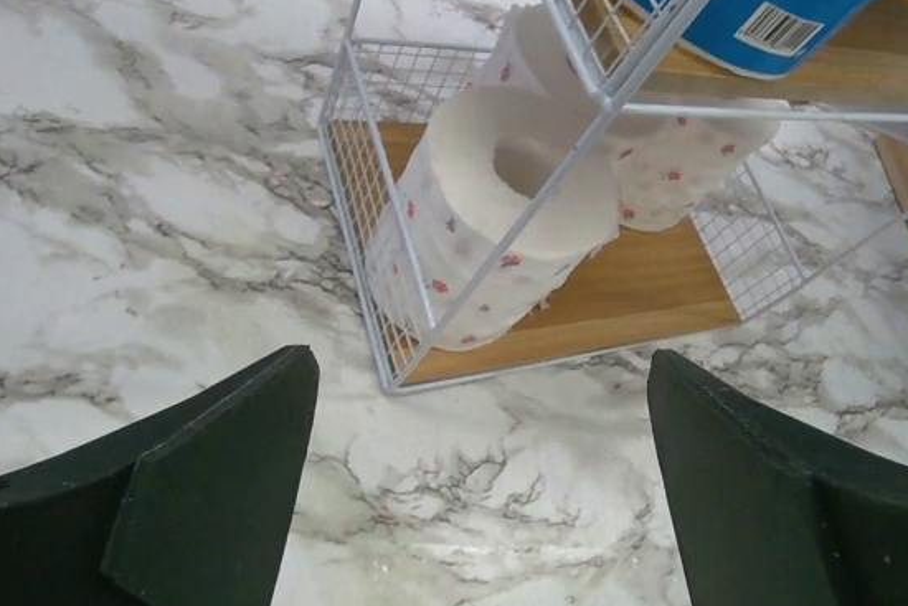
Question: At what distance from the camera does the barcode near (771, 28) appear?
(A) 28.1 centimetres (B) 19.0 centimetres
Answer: (B)

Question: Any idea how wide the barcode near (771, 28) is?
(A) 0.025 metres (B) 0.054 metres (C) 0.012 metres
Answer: (C)

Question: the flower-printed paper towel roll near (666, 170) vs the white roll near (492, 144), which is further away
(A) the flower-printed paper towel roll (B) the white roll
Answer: (A)

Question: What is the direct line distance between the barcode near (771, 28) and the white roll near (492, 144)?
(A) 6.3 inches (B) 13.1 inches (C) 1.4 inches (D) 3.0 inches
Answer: (A)

